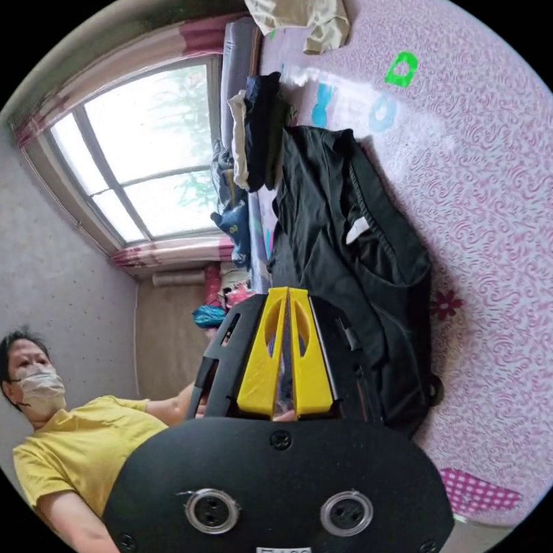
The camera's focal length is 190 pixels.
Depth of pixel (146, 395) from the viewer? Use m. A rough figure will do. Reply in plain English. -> 2.3 m.
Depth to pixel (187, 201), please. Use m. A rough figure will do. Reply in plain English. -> Close to 2.3 m.
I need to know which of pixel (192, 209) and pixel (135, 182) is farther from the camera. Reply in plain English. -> I'd go with pixel (192, 209).
